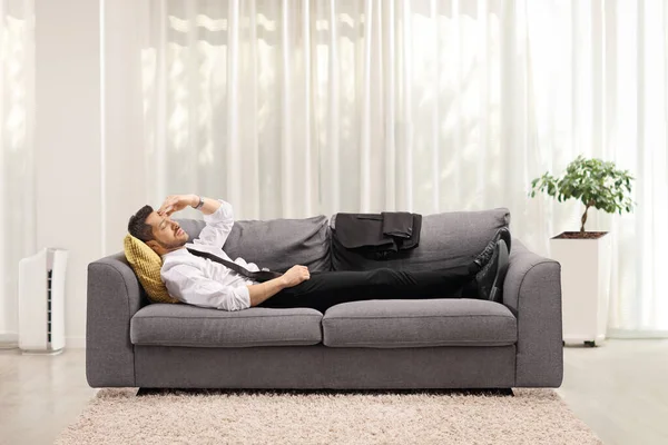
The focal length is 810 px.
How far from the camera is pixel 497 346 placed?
369cm

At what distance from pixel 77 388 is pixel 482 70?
3332 millimetres

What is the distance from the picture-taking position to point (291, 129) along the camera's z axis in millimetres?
5527

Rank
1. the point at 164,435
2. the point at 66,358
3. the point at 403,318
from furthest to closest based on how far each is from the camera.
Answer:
the point at 66,358, the point at 403,318, the point at 164,435

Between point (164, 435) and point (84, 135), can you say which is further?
point (84, 135)

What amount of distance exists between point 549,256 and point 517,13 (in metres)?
1.66

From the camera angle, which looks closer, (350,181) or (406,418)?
(406,418)

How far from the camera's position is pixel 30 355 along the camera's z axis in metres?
4.97

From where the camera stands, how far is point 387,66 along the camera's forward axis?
5.50 meters

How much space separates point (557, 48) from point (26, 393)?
4.01 metres

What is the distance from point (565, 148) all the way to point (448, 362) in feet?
8.04

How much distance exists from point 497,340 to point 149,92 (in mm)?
3117

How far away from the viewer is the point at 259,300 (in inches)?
152

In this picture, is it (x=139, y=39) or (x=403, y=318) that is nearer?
(x=403, y=318)

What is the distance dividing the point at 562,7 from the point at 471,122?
1.00 meters

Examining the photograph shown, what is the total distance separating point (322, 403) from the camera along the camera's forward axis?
358 centimetres

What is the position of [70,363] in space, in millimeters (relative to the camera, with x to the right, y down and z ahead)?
(-1532, 820, 4711)

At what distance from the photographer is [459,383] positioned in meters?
3.71

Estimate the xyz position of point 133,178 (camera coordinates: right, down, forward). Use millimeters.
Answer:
(-1377, -301, 5547)

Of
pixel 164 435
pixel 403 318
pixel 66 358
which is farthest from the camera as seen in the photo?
pixel 66 358

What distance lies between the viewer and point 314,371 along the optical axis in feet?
12.3

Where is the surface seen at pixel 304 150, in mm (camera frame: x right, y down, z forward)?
(-202, -492, 5551)

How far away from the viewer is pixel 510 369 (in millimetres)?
3684
